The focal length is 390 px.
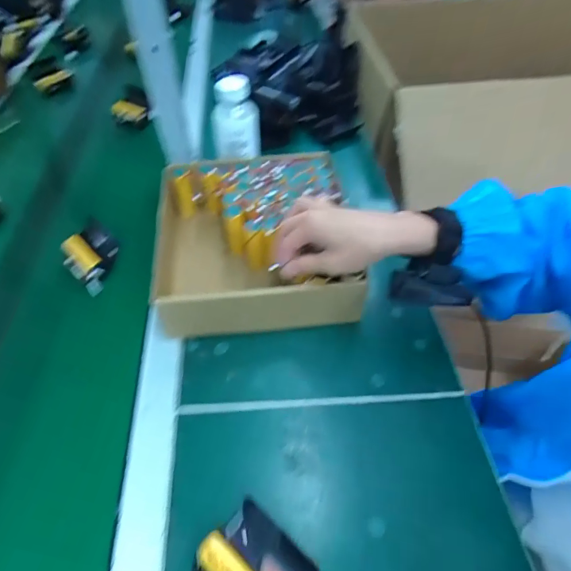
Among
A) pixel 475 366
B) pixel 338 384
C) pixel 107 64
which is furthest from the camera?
pixel 107 64

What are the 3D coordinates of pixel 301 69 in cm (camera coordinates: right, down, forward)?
(2.8, -41.2, 75.3)

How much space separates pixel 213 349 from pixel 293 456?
139 mm

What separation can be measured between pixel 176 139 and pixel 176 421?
0.47 m

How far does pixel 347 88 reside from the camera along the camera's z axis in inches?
29.16

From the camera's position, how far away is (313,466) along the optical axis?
1.231ft

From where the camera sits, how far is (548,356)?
1.06 meters

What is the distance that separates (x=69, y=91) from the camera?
2.833 feet

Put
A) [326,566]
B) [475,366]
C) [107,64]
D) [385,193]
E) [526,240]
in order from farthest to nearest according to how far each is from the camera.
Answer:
[107,64], [475,366], [385,193], [526,240], [326,566]

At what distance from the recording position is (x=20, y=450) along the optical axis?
1.455ft

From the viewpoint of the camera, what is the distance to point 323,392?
41.4cm

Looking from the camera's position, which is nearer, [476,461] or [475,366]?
[476,461]

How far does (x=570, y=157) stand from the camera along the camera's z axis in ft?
2.34

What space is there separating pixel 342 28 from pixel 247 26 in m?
0.30

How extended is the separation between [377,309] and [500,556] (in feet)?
0.82

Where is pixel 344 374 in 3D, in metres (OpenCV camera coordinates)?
(0.062, 0.097, 0.427)

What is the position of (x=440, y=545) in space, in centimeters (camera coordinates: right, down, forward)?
(13.0, 22.1, 34.2)

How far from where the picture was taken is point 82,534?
1.370ft

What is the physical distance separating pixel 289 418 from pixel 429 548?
0.515 feet

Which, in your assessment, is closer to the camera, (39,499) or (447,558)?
(447,558)

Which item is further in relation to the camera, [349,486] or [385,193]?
[385,193]

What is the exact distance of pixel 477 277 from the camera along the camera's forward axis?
0.38 m

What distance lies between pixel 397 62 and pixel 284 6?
409mm
